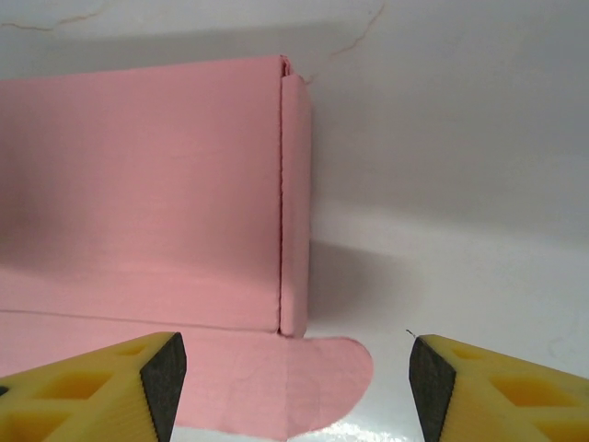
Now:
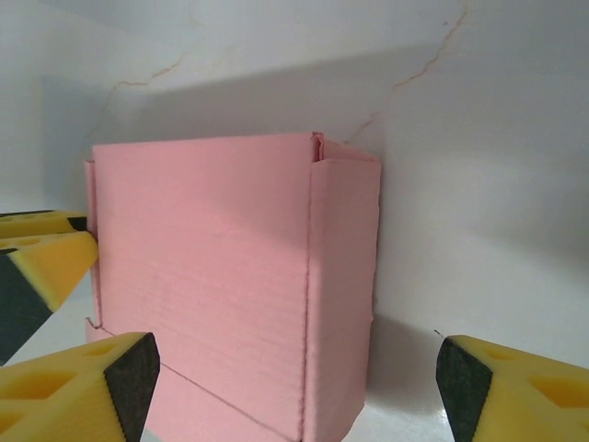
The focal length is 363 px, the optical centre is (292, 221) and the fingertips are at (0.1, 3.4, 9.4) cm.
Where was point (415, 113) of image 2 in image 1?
[347, 76]
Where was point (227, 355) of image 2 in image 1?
[197, 273]
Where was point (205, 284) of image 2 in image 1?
[160, 209]
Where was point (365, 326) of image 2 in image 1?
[306, 248]
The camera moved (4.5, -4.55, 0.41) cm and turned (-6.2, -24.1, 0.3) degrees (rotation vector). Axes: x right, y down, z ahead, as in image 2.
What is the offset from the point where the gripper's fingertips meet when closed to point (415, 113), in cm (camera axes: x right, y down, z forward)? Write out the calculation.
Match in image 1: (347, 76)
Lens distortion: small
With the camera's turn undone = (347, 76) rotated by (6.2, 24.1, -0.3) degrees = (533, -5)
Parallax in x = 533 - 415 = 118 px
Pixels from centre = 533 - 292 = 241 px
Depth = (focal length * move right - pixels from centre * move ahead) / parallax = (363 * 4.5 - 241 * 0.41) / 118 = (1633.5 - 98.81) / 118 = 1534.69 / 118 = 13.0 cm
Right of the camera = (x - centre x) * depth / focal length = (415 - 292) * 13.0 / 363 = 4.4 cm
Down from the camera = (y - centre y) * depth / focal length = (113 - 221) * 13.0 / 363 = -3.9 cm
From the fingertips = (right, down, depth) - fingertips = (4.4, -3.9, 13.0) - (0.1, 3.4, 9.4) = (4.3, -7.3, 3.6) cm
Is that point where the fingertips would close? no
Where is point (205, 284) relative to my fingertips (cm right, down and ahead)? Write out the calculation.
Match in image 1: (160, 209)
Lens distortion: small
With the camera's turn undone = (160, 209) rotated by (6.2, 24.1, -0.3) degrees = (318, 171)
Parallax in x = 318 - 205 = 113 px
Pixels from centre = 318 - 292 = 26 px
Depth = (focal length * move right - pixels from centre * move ahead) / parallax = (363 * 4.5 - 26 * 0.41) / 113 = (1633.5 - 10.66) / 113 = 1622.84 / 113 = 14.4 cm
Right of the camera = (x - centre x) * depth / focal length = (205 - 292) * 14.4 / 363 = -3.5 cm
Down from the camera = (y - centre y) * depth / focal length = (284 - 221) * 14.4 / 363 = 2.5 cm
From the fingertips = (right, down, depth) - fingertips = (-3.5, 2.5, 14.4) - (0.1, 3.4, 9.4) = (-3.6, -0.9, 5.0) cm
Is that point where the fingertips would close? no
